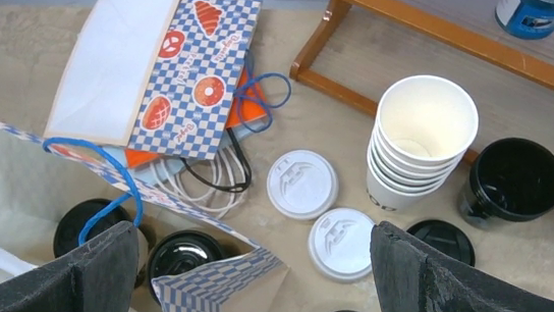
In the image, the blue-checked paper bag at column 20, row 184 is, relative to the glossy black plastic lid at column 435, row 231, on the left.
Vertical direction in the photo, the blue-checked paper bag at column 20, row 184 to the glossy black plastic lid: down.
